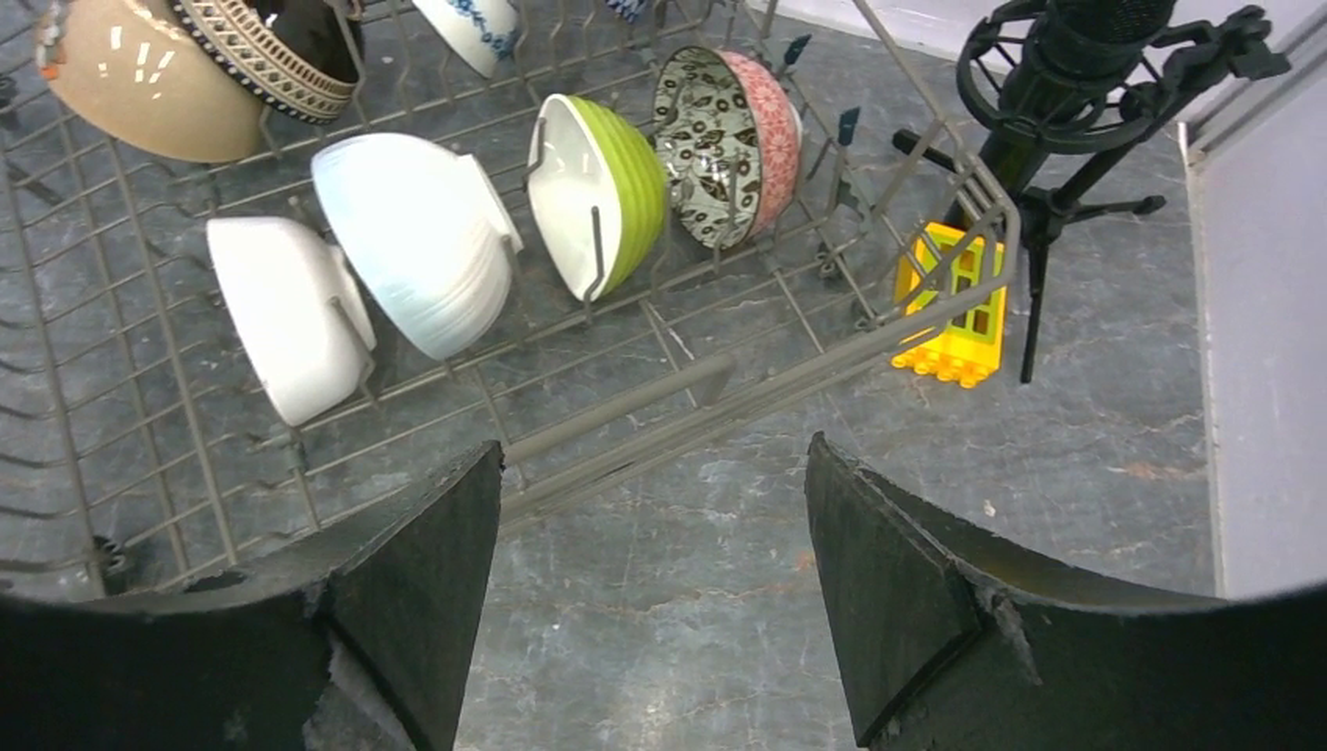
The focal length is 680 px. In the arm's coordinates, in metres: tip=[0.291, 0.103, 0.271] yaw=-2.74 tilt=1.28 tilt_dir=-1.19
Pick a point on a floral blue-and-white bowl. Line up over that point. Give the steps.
Floral blue-and-white bowl: pixel (495, 35)
Spot straight below the gripper: (619, 578)
Gap right in the image ≈ -0.087 m
Gap up in the image ≈ 0.314 m
Image right, in the arm's axes = (cos(yaw), sin(yaw)) = (cos(-2.74), sin(-2.74)) = (-0.920, -0.391)
Image up, in the arm's axes = (-sin(yaw), cos(yaw)) = (0.391, -0.920)
Move = gap right × image right + gap up × image up = -0.087 × (-0.920, -0.391) + 0.314 × (0.391, -0.920) = (0.203, -0.255) m
Target = tip + move = (0.291, 0.103) + (0.203, -0.255) = (0.494, -0.152) m
Distance to move = √(0.203² + (-0.255)²) = 0.326 m
Already lined up (within 0.02 m)? 0.326 ≥ 0.02, so no
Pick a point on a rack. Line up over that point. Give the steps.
Rack: pixel (163, 484)
Spot straight below the gripper: (619, 578)
Gap right in the image ≈ -0.263 m
Gap up in the image ≈ 0.048 m
Image right, in the arm's axes = (cos(yaw), sin(yaw)) = (cos(-2.74), sin(-2.74)) = (-0.920, -0.391)
Image up, in the arm's axes = (-sin(yaw), cos(yaw)) = (0.391, -0.920)
Move = gap right × image right + gap up × image up = -0.263 × (-0.920, -0.391) + 0.048 × (0.391, -0.920) = (0.261, 0.059) m
Target = tip + move = (0.291, 0.103) + (0.261, 0.059) = (0.552, 0.162) m
Distance to move = √(0.261² + 0.059²) = 0.268 m
Already lined up (within 0.02 m)? 0.268 ≥ 0.02, so no
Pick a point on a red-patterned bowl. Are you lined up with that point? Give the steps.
Red-patterned bowl: pixel (730, 136)
Spot straight below the gripper: (619, 578)
Gap right in the image ≈ 0.055 m
Gap up in the image ≈ 0.235 m
Image right, in the arm's axes = (cos(yaw), sin(yaw)) = (cos(-2.74), sin(-2.74)) = (-0.920, -0.391)
Image up, in the arm's axes = (-sin(yaw), cos(yaw)) = (0.391, -0.920)
Move = gap right × image right + gap up × image up = 0.055 × (-0.920, -0.391) + 0.235 × (0.391, -0.920) = (0.041, -0.238) m
Target = tip + move = (0.291, 0.103) + (0.041, -0.238) = (0.332, -0.135) m
Distance to move = √(0.041² + (-0.238)²) = 0.242 m
Lined up (within 0.02 m)? 0.242 ≥ 0.02, so no
